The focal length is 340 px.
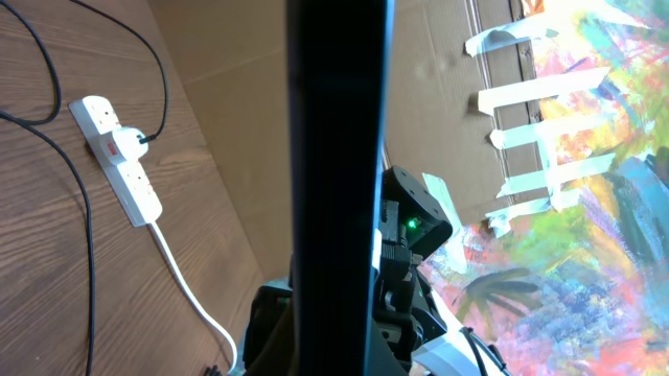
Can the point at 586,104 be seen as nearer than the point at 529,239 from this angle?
Yes

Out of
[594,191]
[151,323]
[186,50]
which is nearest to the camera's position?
[151,323]

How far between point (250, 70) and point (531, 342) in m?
1.195

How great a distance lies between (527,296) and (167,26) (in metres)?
1.274

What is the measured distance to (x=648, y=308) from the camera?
3.427ft

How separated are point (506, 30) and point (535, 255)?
64.3 centimetres

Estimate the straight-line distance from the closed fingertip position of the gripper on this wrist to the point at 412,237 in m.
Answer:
0.181

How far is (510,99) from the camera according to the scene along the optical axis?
88.4cm

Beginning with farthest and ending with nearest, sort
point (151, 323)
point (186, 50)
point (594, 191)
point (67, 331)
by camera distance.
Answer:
point (594, 191), point (186, 50), point (151, 323), point (67, 331)

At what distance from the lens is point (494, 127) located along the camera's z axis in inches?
35.55

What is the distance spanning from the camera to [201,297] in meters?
0.653

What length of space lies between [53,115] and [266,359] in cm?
54.9

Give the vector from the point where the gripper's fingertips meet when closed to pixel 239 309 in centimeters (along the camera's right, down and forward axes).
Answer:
(-22.2, 24.9, 69.6)

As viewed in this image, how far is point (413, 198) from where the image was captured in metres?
0.247

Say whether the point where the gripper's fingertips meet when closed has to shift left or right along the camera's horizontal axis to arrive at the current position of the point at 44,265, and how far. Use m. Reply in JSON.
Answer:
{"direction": "left", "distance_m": 0.326}

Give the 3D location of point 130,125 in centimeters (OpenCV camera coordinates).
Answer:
(-36.8, -11.3, 60.4)

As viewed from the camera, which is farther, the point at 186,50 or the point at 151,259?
the point at 186,50

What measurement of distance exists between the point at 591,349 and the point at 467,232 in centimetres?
60.8

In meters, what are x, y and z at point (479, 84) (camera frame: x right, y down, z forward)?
(0.371, -0.270, 0.872)

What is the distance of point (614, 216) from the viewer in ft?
3.199

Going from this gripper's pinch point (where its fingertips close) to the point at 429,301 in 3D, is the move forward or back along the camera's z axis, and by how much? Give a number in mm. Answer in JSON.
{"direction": "forward", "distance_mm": 203}

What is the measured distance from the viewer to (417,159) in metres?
0.921

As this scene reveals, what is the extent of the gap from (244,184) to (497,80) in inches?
28.40

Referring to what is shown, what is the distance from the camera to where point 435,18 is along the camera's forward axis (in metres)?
0.830

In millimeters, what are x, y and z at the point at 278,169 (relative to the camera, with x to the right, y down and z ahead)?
(-154, -52, 923)

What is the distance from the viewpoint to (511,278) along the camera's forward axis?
103.3cm

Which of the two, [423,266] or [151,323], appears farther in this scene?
[423,266]
